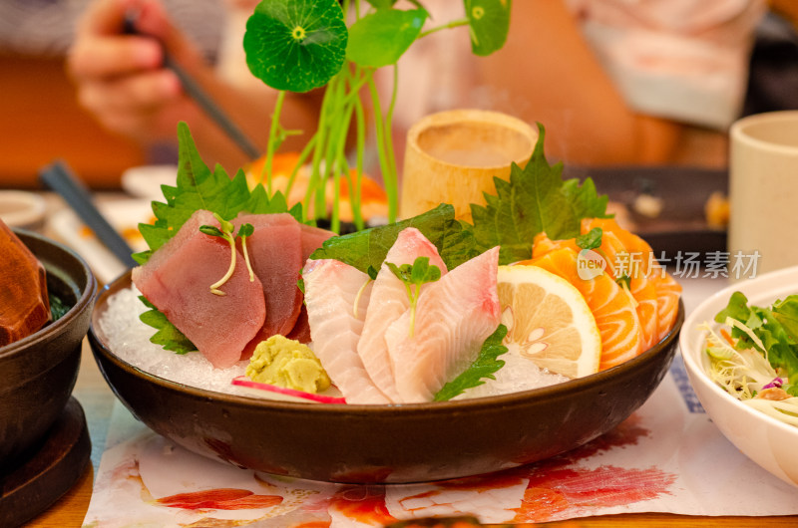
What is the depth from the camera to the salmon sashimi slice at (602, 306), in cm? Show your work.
Edge pixels: (556, 249), (633, 358)
True size across the line of sight ~ 6.2 cm
Size in the image = sqrt((633 - 556)**2 + (358 - 249)**2) = 133 px
Focal length ~ 2050 px
Depth = focal length * true size / size in the image = 2050 * 6.2 / 133 = 95.6 cm
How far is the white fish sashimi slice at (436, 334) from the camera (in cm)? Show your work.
Edge pixels: (499, 248), (390, 369)
True size across the line of sight ~ 7.2 cm
Size in the image = sqrt((499 - 390)**2 + (369 - 248)**2) = 163 px
Depth = focal length * true size / size in the image = 2050 * 7.2 / 163 = 90.6 cm
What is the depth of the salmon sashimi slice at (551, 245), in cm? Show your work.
Edge pixels: (531, 255), (579, 247)
True size across the line of sight ~ 2.3 cm
Size in the image = sqrt((579 - 531)**2 + (255 - 247)**2) = 49 px
Depth = focal length * true size / size in the image = 2050 * 2.3 / 49 = 96.2 cm
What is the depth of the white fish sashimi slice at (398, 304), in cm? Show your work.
Edge pixels: (413, 228), (389, 398)
True size across the line of sight ~ 7.7 cm
Size in the image = sqrt((413 - 389)**2 + (398 - 228)**2) = 172 px
Depth = focal length * true size / size in the image = 2050 * 7.7 / 172 = 91.8 cm
